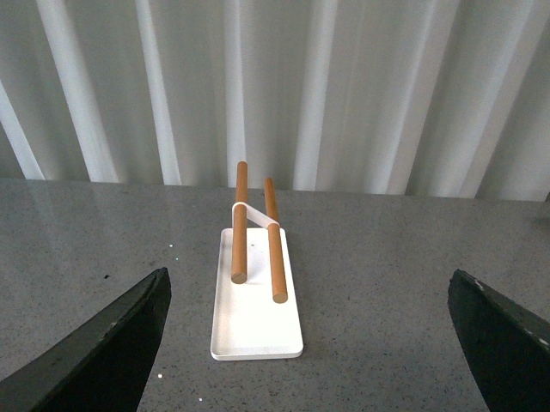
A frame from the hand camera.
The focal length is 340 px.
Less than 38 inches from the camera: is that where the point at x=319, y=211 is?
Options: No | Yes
Yes
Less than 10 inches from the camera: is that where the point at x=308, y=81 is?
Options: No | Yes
No
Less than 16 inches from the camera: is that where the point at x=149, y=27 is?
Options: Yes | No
No
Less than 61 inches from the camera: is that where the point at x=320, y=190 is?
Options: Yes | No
Yes
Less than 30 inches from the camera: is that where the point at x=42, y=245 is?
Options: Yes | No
Yes
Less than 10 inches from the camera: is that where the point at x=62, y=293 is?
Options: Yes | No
No
